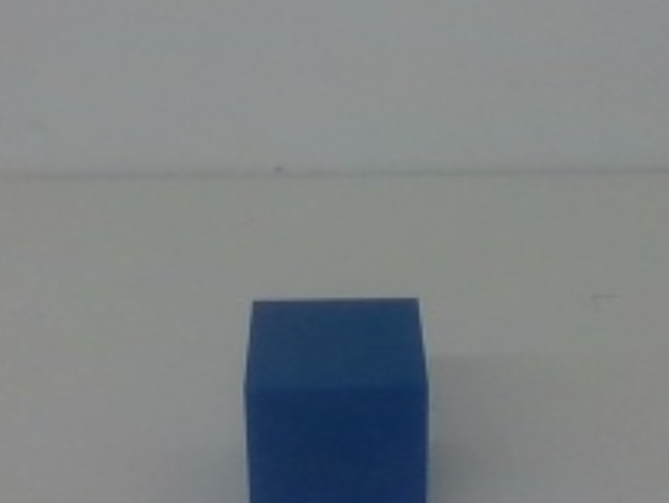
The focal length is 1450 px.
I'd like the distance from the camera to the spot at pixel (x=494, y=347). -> About 52.2 cm
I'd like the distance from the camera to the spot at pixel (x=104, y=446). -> About 47.3 cm
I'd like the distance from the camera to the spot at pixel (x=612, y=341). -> About 52.4 cm
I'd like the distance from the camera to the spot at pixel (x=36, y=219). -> About 62.9 cm
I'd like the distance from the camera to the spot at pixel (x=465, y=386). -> About 50.1 cm
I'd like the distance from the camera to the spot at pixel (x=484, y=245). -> About 59.5 cm
